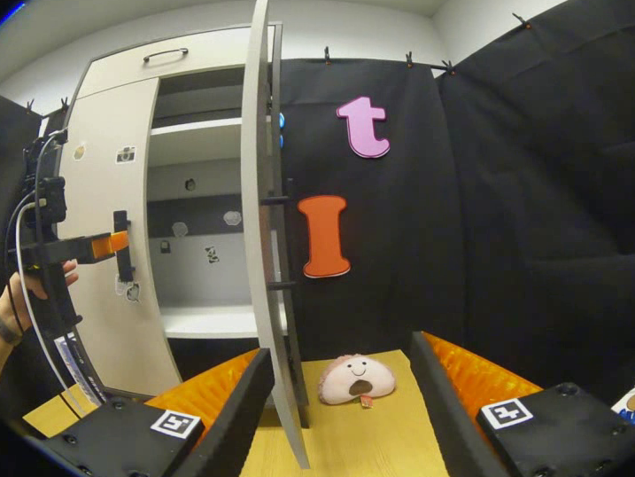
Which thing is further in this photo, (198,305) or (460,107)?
(460,107)

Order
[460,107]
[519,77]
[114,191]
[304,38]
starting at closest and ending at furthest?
[114,191], [519,77], [460,107], [304,38]

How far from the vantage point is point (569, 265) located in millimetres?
537

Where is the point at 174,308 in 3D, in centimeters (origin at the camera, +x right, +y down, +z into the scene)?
(-38.8, 21.6, 68.0)

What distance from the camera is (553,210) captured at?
0.593 meters

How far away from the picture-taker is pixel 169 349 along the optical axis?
0.493 meters

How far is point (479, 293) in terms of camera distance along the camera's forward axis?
86.2cm

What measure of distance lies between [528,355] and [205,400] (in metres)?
0.939

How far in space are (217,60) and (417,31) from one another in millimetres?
1870

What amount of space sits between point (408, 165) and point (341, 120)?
0.314 meters

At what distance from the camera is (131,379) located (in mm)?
476

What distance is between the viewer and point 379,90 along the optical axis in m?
0.969

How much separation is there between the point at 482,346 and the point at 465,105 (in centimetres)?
103.0

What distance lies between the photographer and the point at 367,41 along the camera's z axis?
1427 millimetres

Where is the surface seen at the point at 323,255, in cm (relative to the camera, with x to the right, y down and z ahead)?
(2.1, 6.7, 96.4)

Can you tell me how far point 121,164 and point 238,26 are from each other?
1.513ft

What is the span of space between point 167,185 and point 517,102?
3.751 ft

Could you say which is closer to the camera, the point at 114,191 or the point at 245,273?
the point at 114,191

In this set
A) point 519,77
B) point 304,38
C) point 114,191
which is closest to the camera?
point 114,191

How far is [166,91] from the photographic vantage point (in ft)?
1.759

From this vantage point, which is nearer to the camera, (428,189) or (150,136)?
(150,136)

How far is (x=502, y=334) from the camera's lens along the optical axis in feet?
2.431

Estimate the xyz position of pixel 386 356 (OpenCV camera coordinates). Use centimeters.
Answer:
(24.5, 49.4, 93.3)
